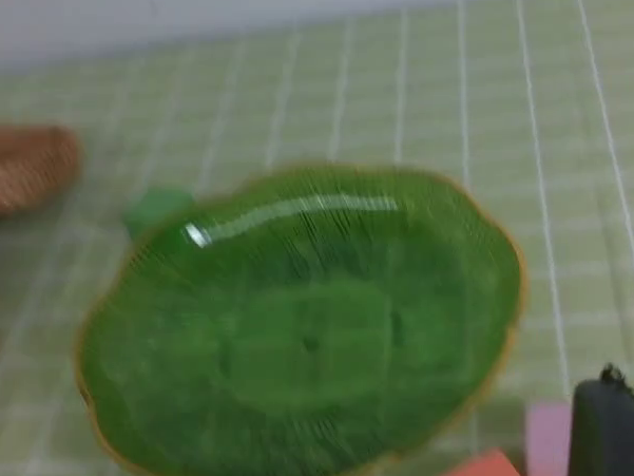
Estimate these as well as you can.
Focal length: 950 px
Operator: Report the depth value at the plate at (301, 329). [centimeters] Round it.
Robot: around 58 cm
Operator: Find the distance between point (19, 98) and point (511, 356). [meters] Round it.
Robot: around 0.56 m
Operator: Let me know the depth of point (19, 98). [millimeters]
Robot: around 893 mm
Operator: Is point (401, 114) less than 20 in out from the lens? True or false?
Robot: false
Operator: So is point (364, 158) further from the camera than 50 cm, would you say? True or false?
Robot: true
